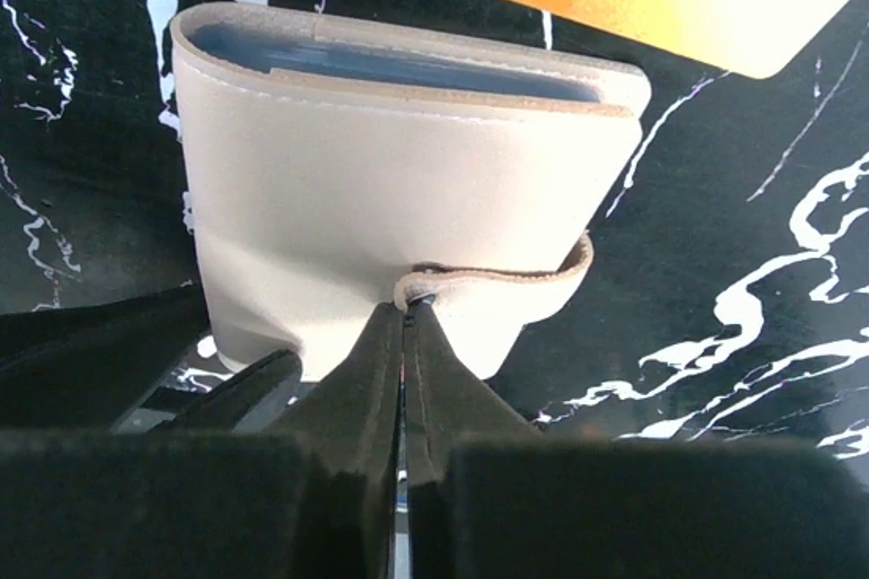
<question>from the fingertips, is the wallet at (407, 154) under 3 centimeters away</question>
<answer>No.</answer>
